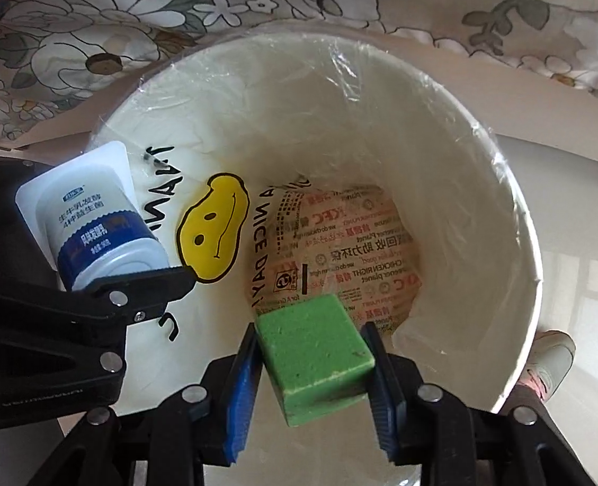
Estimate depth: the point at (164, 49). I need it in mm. roughly 156 mm
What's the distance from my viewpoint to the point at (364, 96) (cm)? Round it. roughly 13 cm
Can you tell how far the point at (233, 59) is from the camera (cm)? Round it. roughly 14 cm
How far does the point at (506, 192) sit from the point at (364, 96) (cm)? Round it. roughly 7 cm
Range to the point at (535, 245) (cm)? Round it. roughly 9 cm
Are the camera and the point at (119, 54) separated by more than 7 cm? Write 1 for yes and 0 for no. 1
